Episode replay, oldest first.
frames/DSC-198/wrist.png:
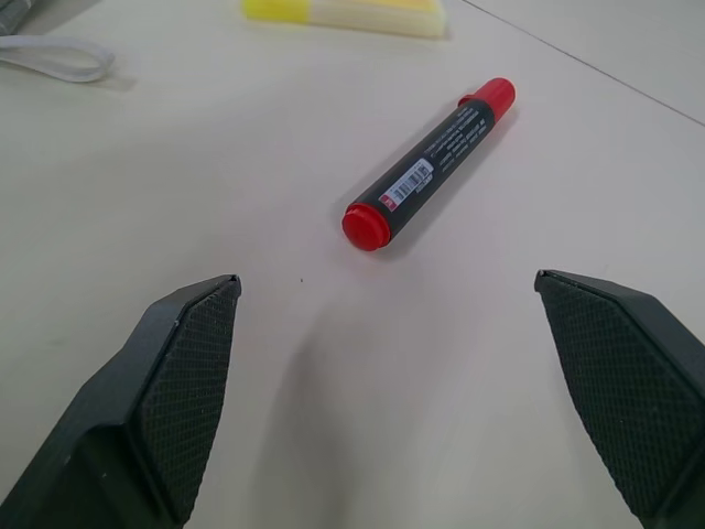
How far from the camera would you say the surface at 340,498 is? 0.110 m
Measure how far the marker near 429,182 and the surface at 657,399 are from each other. 0.113 m
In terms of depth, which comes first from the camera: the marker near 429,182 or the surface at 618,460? the surface at 618,460
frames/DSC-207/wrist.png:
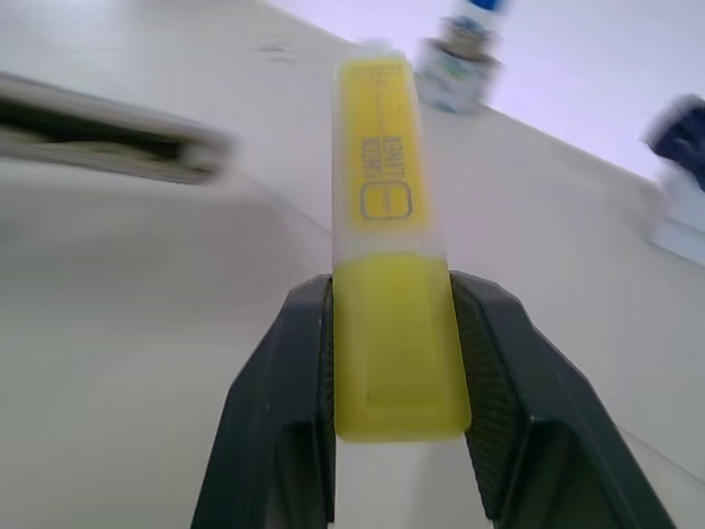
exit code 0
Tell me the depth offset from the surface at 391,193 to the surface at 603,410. -0.042 m
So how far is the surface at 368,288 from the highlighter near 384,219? 0.019 m
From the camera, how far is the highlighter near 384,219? 0.098 m
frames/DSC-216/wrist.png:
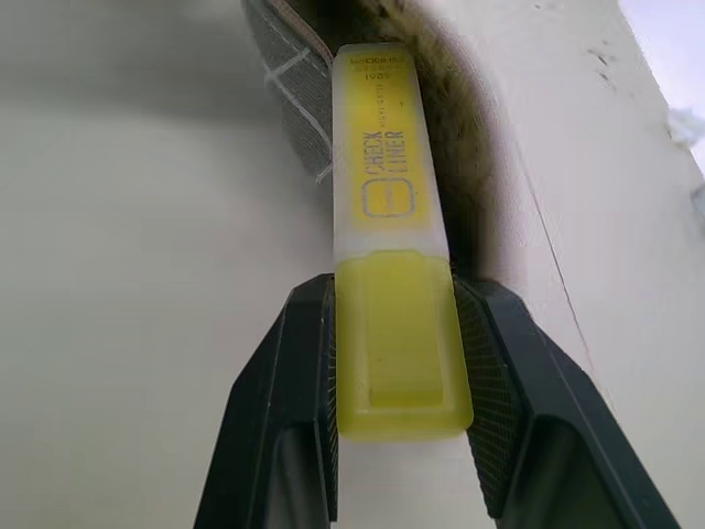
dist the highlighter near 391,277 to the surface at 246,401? 0.039 m
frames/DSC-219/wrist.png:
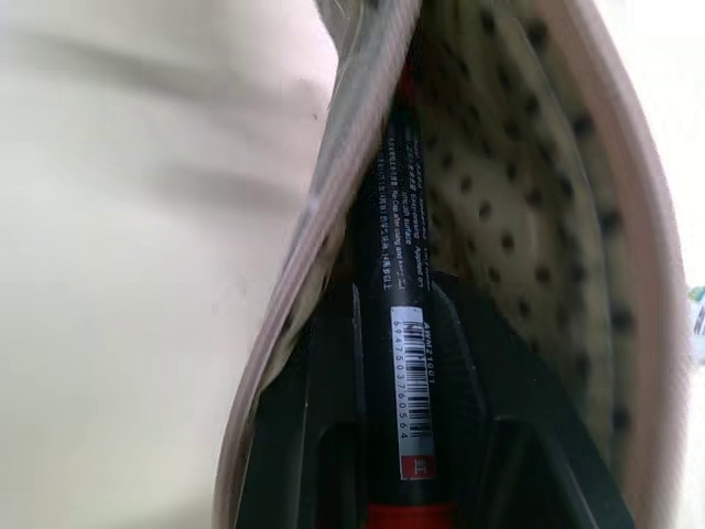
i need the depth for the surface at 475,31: 0.077 m
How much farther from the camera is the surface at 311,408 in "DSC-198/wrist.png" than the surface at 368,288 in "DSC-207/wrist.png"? 0.032 m
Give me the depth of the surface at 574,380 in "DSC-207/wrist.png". 0.062 m
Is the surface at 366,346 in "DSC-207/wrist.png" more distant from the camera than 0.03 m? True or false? true
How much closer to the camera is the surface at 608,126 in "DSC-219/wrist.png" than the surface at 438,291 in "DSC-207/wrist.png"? 0.022 m
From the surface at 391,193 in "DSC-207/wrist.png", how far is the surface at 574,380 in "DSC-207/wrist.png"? 0.057 m
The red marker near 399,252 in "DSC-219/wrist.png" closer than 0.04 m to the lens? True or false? false
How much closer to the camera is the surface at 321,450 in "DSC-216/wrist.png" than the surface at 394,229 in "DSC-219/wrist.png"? 0.022 m
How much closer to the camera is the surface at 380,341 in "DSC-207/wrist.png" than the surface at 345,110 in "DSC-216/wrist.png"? 0.033 m
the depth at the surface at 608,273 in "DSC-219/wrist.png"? 0.070 m
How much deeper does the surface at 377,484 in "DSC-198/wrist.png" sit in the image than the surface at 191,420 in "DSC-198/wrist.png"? 0.043 m
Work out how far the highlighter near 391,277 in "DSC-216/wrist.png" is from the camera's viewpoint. 0.088 m
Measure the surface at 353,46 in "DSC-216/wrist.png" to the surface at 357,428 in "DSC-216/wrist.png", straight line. 0.104 m
